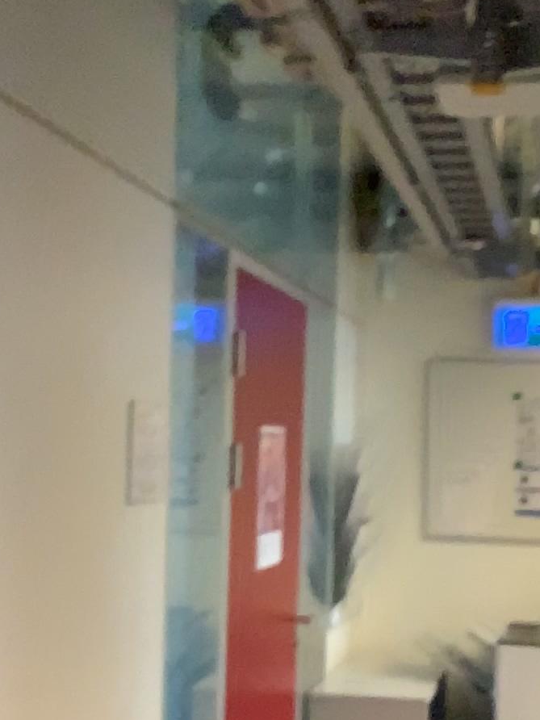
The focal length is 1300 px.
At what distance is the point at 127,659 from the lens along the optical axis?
2.73m

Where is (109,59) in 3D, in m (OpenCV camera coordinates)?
(-0.31, -0.58, 2.60)

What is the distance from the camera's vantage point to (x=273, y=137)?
4.87 meters

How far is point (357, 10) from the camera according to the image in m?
2.14

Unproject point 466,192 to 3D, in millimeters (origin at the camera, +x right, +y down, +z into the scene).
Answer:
(505, -429, 3352)

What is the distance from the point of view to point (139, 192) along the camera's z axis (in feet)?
9.27

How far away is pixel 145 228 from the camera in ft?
9.39

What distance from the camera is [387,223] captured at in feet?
14.6

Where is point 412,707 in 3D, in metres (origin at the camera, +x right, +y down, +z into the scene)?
(0.49, 1.20, 4.41)

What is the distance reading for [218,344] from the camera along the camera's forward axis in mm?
3389

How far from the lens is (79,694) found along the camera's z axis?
247cm

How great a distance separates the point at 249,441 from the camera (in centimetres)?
352
